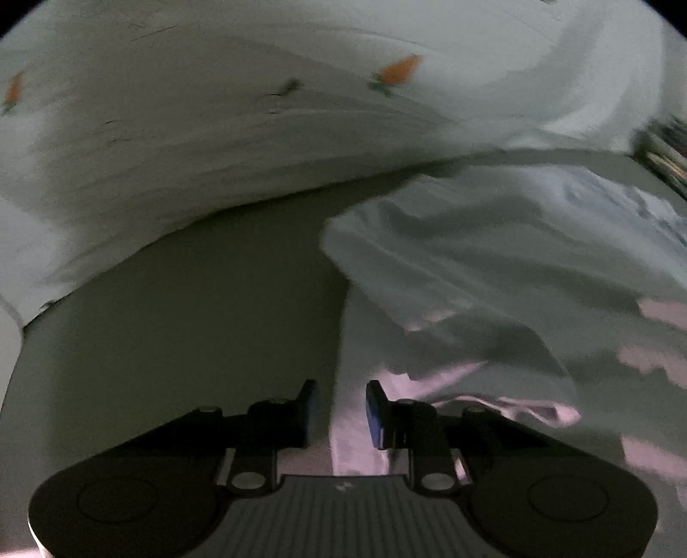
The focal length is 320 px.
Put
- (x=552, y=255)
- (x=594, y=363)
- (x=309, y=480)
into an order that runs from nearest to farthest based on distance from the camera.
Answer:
(x=309, y=480), (x=594, y=363), (x=552, y=255)

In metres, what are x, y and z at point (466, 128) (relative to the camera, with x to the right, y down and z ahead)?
(0.179, -0.260, 0.378)

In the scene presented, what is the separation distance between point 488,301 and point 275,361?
0.178 m

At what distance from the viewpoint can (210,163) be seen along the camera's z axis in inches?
12.83

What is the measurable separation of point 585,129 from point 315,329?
64.4 centimetres

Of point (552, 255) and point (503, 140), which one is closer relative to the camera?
point (552, 255)

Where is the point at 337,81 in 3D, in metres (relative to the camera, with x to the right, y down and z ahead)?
(-0.005, -0.254, 0.287)

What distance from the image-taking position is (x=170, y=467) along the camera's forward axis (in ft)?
0.196

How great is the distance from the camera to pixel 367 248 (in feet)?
0.933

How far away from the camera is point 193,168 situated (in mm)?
324

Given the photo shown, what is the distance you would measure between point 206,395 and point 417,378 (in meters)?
0.158

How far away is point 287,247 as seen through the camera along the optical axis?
33.0cm

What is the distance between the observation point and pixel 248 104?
0.283 m

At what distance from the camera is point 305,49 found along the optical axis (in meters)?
0.251

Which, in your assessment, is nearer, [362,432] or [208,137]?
[362,432]

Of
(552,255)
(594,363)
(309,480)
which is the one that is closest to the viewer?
(309,480)

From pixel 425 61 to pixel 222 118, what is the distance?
252 millimetres

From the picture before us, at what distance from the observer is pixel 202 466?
0.063 metres

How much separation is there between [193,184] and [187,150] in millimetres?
48

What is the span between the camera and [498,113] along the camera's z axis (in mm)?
371

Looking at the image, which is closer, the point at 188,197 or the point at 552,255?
the point at 552,255

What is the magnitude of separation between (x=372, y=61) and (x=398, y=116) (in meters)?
0.082

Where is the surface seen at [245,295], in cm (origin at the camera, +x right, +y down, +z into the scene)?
(-9.1, -1.3, 29.0)
